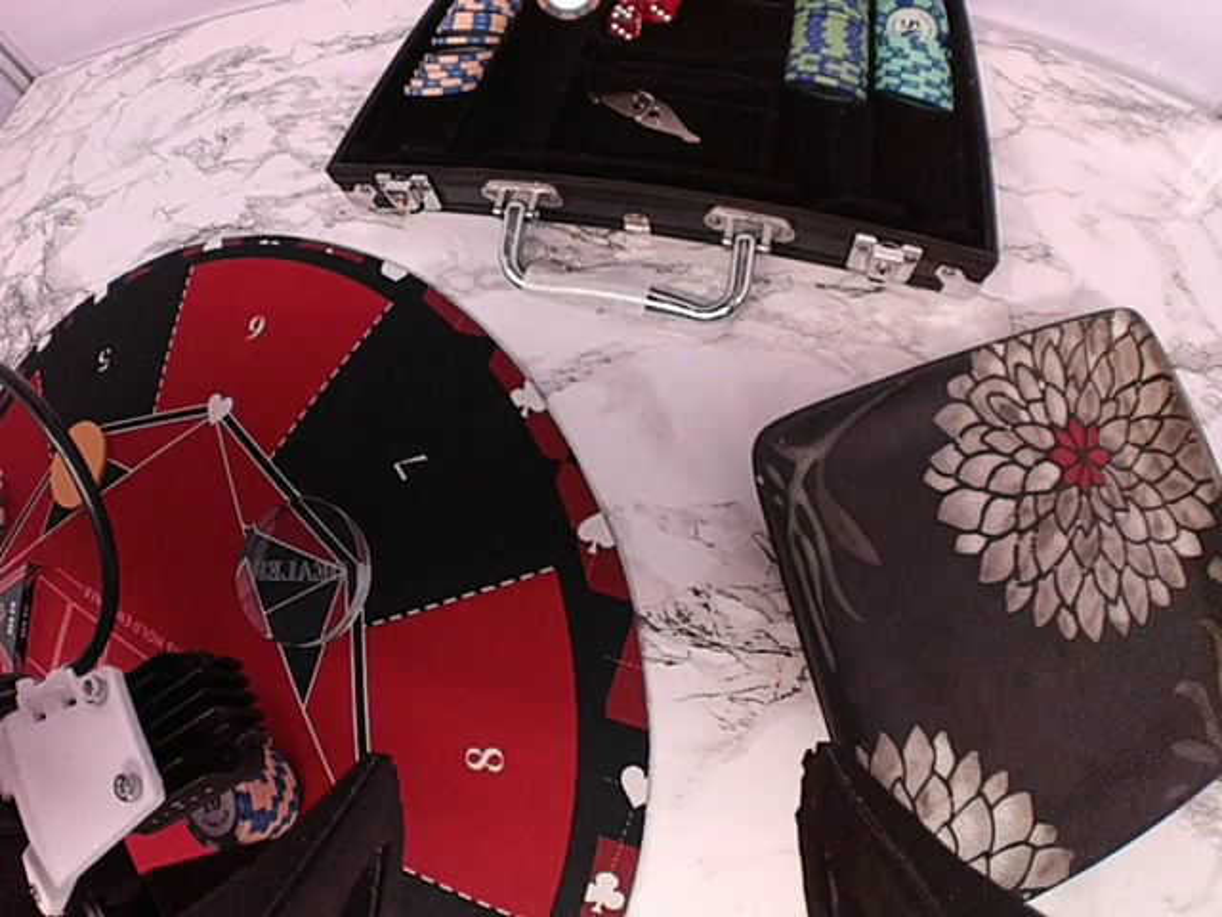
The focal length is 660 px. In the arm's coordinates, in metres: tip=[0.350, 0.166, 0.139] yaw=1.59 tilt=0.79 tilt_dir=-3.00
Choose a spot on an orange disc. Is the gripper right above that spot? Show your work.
Orange disc: at (86, 434)
Where the gripper would land: (647, 723)
Offset right in the picture ≈ -0.294 m
Offset up in the picture ≈ 0.125 m
Picture right, in the arm's axes = (cos(yaw), sin(yaw)) = (cos(1.59), sin(1.59)) = (-0.019, 1.000)
Picture up, in the arm's axes = (-sin(yaw), cos(yaw)) = (-1.000, -0.019)
Move = offset right × picture right + offset up × picture up = -0.294 × (-0.019, 1.000) + 0.125 × (-1.000, -0.019) = (-0.119, -0.296) m
New position = tip + move = (0.350, 0.166) + (-0.119, -0.296) = (0.231, -0.130) m
Length of the move = √((-0.119)² + (-0.296)²) = 0.319 m
Lined up (within 0.02 m)? 0.319 ≥ 0.02, so no
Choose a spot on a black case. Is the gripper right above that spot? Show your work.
Black case: at (881, 176)
Where the gripper would land: (647, 723)
Offset right in the picture ≈ 0.110 m
Offset up in the picture ≈ 0.207 m
Picture right, in the arm's axes = (cos(yaw), sin(yaw)) = (cos(1.59), sin(1.59)) = (-0.019, 1.000)
Picture up, in the arm's axes = (-sin(yaw), cos(yaw)) = (-1.000, -0.019)
Move = offset right × picture right + offset up × picture up = 0.110 × (-0.019, 1.000) + 0.207 × (-1.000, -0.019) = (-0.209, 0.106) m
New position = tip + move = (0.350, 0.166) + (-0.209, 0.106) = (0.141, 0.272) m
Length of the move = √((-0.209)² + 0.106²) = 0.234 m
Lined up (within 0.02 m)? 0.234 ≥ 0.02, so no
